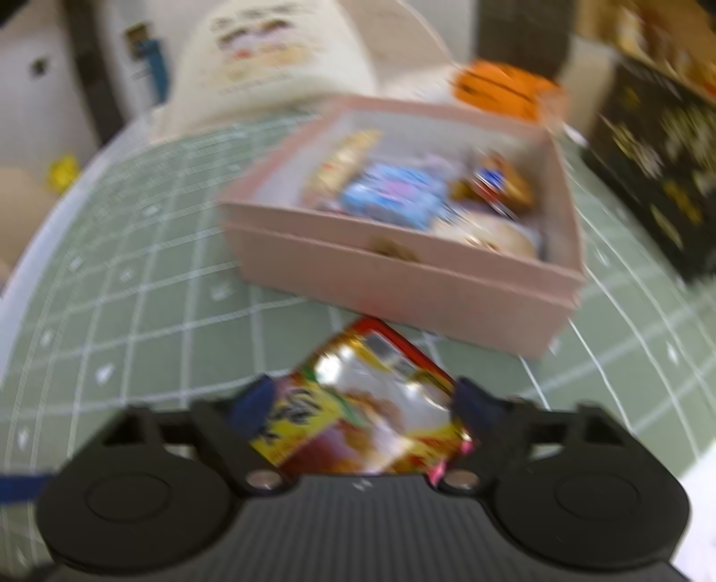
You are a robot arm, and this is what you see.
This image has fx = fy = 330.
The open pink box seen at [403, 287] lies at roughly 17 centimetres from the camera.
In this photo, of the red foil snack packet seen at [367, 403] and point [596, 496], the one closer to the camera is point [596, 496].
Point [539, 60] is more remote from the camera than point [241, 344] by 89 centimetres.
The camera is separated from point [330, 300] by 20 centimetres.
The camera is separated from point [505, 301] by 15 centimetres.
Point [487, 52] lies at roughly 140 centimetres from the camera.
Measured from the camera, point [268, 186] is 21 centimetres away.
